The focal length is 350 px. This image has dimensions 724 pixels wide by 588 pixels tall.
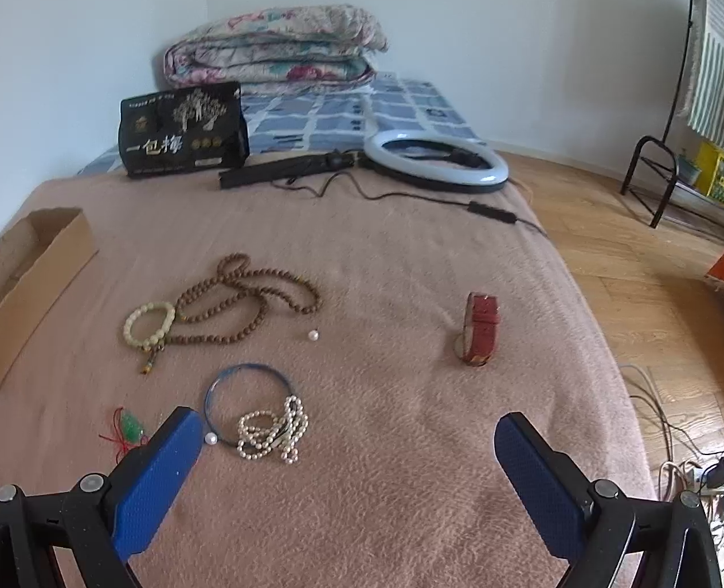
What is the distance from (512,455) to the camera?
9.2 centimetres

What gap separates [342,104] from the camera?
0.918 meters

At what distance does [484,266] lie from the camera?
1.212 ft

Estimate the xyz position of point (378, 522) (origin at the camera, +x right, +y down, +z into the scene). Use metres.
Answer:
(0.012, 0.141, 0.186)

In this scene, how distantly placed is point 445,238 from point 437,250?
3.0 centimetres

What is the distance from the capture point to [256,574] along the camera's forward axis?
0.154 m

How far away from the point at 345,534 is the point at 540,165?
5.946ft

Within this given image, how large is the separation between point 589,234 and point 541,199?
25.1cm

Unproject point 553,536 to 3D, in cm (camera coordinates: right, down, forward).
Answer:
(4.8, 5.9, 6.2)

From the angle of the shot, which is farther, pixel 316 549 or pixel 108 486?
pixel 316 549

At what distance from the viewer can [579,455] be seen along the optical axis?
21.4cm

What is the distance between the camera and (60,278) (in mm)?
305

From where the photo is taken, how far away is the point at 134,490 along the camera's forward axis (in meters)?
0.060

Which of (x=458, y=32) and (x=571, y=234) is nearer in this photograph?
(x=571, y=234)

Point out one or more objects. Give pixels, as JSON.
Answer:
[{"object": "pearl strand", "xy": [272, 431]}]

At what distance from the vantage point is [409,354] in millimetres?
283

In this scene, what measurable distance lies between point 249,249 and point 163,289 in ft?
0.346

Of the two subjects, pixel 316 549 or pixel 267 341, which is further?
pixel 267 341
